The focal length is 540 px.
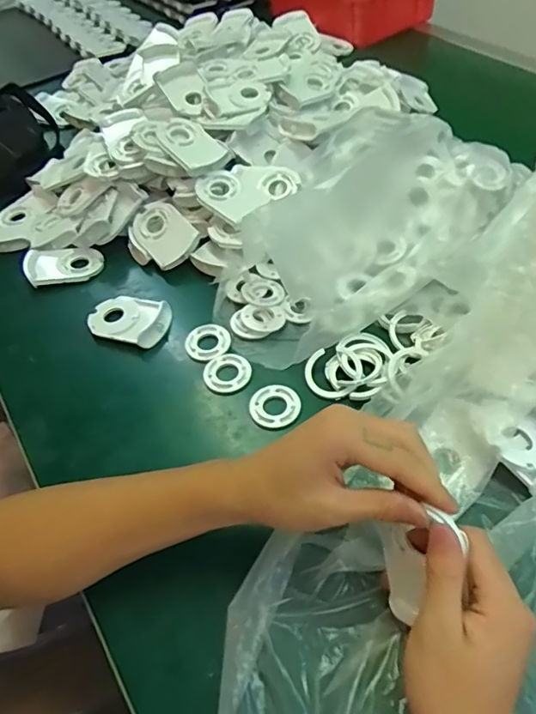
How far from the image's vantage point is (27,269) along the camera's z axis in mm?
604

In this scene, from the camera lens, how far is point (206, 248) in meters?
0.628

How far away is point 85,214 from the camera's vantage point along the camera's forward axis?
66.2cm

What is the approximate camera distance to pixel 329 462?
31.1cm

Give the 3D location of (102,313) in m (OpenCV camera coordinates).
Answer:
(-0.174, -0.046, 0.564)

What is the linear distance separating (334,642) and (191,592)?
10.5 centimetres

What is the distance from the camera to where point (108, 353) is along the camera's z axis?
0.539 meters

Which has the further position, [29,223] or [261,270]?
[29,223]

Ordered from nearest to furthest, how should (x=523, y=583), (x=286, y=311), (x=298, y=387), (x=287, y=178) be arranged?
(x=523, y=583), (x=298, y=387), (x=286, y=311), (x=287, y=178)

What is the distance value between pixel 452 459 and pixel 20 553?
12.17 inches

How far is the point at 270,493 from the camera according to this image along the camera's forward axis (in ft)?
1.035

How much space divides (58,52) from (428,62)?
759 millimetres

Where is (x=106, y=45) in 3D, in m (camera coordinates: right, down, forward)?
(-0.331, -0.639, 1.101)

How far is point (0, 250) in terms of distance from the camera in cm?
65.7

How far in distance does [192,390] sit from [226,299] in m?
0.110

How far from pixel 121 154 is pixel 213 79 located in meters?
0.196

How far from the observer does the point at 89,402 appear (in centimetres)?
49.5

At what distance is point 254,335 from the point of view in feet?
1.737

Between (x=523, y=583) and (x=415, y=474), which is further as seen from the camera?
(x=523, y=583)

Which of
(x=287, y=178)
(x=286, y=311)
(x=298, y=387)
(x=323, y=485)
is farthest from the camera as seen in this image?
(x=287, y=178)

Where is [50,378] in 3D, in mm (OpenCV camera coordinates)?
(-211, 21, 519)

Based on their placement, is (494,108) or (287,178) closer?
(287,178)

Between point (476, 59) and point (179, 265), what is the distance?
0.844 m
